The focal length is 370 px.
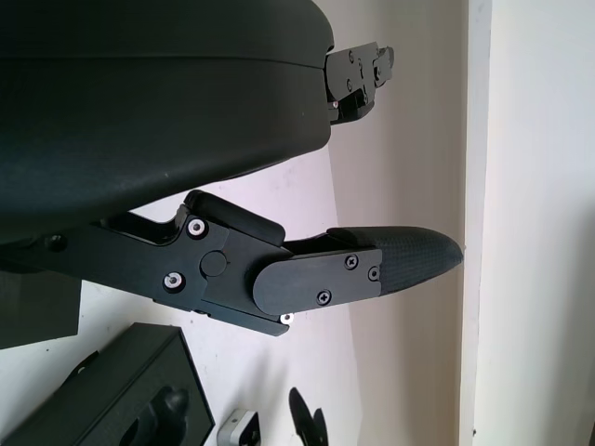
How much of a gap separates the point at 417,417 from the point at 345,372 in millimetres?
239

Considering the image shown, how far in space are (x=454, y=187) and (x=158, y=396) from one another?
511 mm

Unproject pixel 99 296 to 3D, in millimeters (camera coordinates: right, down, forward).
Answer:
(-107, 42, 197)

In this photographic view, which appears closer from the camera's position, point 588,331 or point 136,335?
point 136,335

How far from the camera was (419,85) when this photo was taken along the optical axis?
51.6 centimetres

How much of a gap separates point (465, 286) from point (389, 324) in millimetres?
187

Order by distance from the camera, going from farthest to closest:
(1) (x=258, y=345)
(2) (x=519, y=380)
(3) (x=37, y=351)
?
(2) (x=519, y=380)
(1) (x=258, y=345)
(3) (x=37, y=351)

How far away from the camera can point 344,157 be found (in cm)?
58.4

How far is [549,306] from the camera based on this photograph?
65.8 centimetres

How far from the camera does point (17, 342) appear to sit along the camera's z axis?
4.94 inches

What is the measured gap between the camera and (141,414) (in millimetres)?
174

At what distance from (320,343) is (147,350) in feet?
1.369

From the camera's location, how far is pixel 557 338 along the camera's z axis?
683 mm

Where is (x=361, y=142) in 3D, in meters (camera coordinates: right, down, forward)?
(0.101, -0.120, 0.568)

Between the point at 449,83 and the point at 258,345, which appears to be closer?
the point at 258,345

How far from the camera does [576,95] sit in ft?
1.687

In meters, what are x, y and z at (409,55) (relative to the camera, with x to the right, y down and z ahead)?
(0.157, -0.229, 0.505)

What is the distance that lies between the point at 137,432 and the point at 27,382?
2.11 inches

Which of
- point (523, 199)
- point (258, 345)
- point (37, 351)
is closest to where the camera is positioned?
point (37, 351)

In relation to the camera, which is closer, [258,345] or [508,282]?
[258,345]

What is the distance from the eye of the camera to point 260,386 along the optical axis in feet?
1.251

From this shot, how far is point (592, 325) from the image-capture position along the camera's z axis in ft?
2.165

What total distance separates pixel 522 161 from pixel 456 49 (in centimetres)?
20.9
